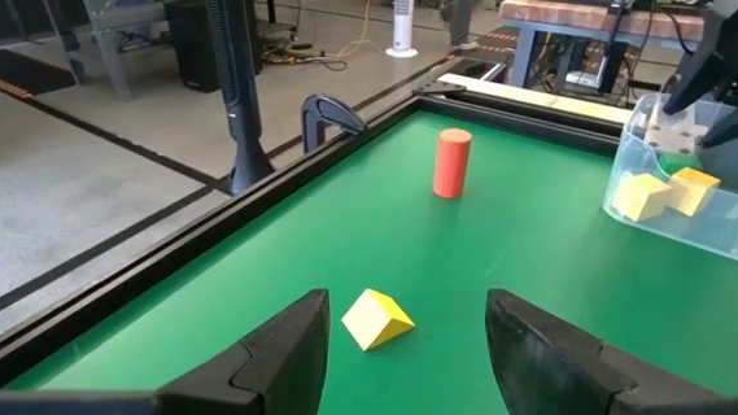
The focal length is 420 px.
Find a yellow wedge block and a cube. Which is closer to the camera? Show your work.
Yellow wedge block: pixel (375, 319), depth ~ 26.9 cm
Cube: pixel (643, 192), depth ~ 35.4 cm
Depths: 26.9 < 35.4
Closer: yellow wedge block
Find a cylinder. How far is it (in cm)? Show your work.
Position in the image: (455, 138)
Endpoints: (446, 198), (456, 128)
Span in pixels = sqrt((456 - 446)**2 + (198 - 128)**2) = 71 px
True span ~ 6.6 cm
Distance from the camera = focal length * true span / span in pixels = 420 * 6.6 / 71 = 39.0 cm
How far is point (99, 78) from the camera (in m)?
3.306
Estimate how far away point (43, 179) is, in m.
2.091
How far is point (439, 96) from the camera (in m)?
0.585
